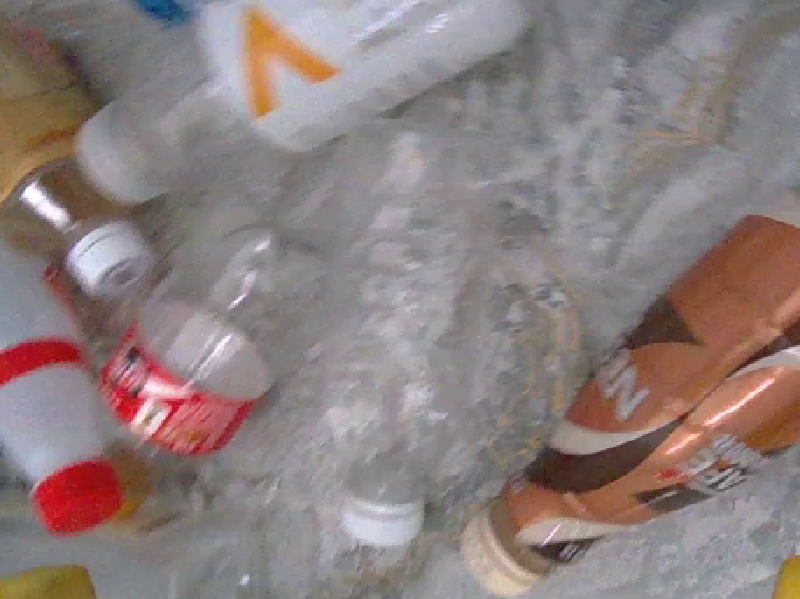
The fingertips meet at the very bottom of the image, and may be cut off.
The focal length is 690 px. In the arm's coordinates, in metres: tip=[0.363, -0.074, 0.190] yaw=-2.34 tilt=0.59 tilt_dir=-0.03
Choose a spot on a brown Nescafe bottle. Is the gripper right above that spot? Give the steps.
Brown Nescafe bottle: at (783, 326)
Spot straight below the gripper: (602, 446)
Offset right in the image ≈ 0.049 m
Offset up in the image ≈ 0.035 m
Image right, in the arm's axes = (cos(yaw), sin(yaw)) = (cos(-2.34), sin(-2.34)) = (-0.696, -0.718)
Image up, in the arm's axes = (-sin(yaw), cos(yaw)) = (0.718, -0.696)
Move = offset right × image right + offset up × image up = 0.049 × (-0.696, -0.718) + 0.035 × (0.718, -0.696) = (-0.009, -0.060) m
Target = tip + move = (0.363, -0.074) + (-0.009, -0.060) = (0.354, -0.134) m
Length of the move = √((-0.009)² + (-0.060)²) = 0.061 m
Lined up (within 0.02 m)? 0.061 ≥ 0.02, so no
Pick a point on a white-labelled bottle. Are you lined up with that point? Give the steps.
White-labelled bottle: at (4, 337)
Spot straight below the gripper: (602, 446)
Offset right in the image ≈ -0.241 m
Offset up in the image ≈ 0.036 m
Image right, in the arm's axes = (cos(yaw), sin(yaw)) = (cos(-2.34), sin(-2.34)) = (-0.696, -0.718)
Image up, in the arm's axes = (-sin(yaw), cos(yaw)) = (0.718, -0.696)
Move = offset right × image right + offset up × image up = -0.241 × (-0.696, -0.718) + 0.036 × (0.718, -0.696) = (0.194, 0.148) m
Target = tip + move = (0.363, -0.074) + (0.194, 0.148) = (0.557, 0.074) m
Length of the move = √(0.194² + 0.148²) = 0.244 m
Lined up (within 0.02 m)? 0.244 ≥ 0.02, so no
